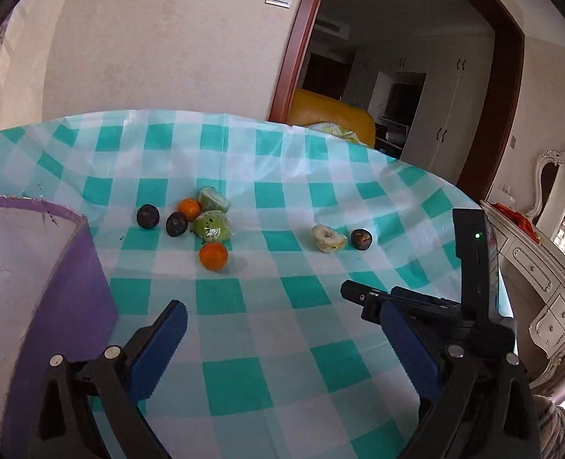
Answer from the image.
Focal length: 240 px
1. Compare the depth of the surface at [376, 84] and the surface at [288, 331]; which is closer to the camera?
The surface at [288, 331]
2. Looking at this photo, what's the depth of the surface at [251, 210]?
0.440 m
3. How far is the surface at [134, 259] from where the picture was taken?
0.279 m
4. Estimate the distance that separates the surface at [184, 114] and the surface at [288, 331].
0.431 m
5. How far is the surface at [293, 292] away from the surface at [376, 84]?
3.442 m
6. Which is closest to the camera between the surface at [184, 114] and the surface at [370, 126]?
The surface at [184, 114]
